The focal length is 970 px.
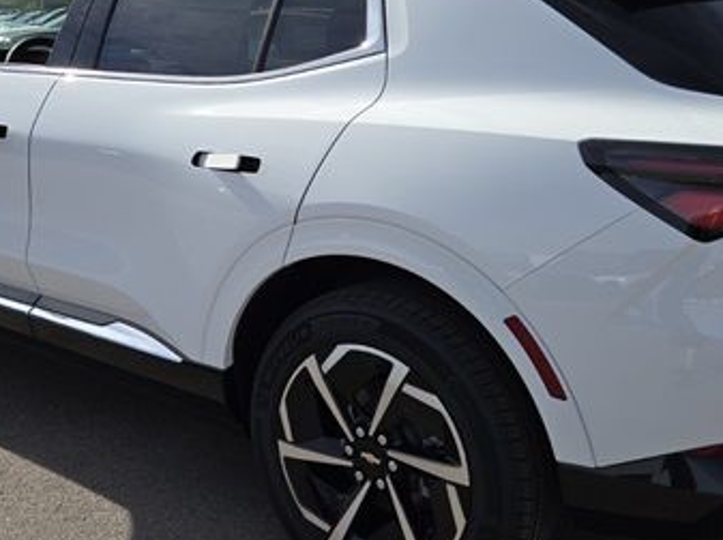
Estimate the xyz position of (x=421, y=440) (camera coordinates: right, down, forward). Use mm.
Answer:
(146, 415, 2387)

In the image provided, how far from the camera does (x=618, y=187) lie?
202cm

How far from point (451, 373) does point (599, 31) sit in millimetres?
860

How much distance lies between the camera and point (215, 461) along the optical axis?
3.44 m

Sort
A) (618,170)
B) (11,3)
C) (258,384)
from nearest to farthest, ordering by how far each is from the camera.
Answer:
(618,170)
(258,384)
(11,3)

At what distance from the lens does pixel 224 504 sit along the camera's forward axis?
3139 millimetres

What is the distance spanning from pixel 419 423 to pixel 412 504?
238mm

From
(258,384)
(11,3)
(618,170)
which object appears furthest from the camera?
(11,3)

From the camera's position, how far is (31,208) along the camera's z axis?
3154 millimetres

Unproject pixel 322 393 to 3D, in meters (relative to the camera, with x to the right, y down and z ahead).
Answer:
(-0.10, 0.32, 2.54)

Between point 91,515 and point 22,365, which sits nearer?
point 91,515

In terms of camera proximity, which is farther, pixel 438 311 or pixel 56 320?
pixel 56 320

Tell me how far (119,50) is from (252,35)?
540 millimetres

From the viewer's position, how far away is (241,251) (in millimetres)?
2608

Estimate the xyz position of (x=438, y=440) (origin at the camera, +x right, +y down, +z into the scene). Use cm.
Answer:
(18, 41, 235)

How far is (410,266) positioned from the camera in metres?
2.29

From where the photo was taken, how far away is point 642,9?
2.27 metres

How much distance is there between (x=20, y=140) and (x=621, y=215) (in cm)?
202

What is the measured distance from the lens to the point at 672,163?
198 centimetres

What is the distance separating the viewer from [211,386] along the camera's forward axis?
2.82m

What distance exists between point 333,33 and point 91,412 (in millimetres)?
1933

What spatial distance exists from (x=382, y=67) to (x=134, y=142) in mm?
808

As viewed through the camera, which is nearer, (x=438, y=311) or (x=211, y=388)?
(x=438, y=311)
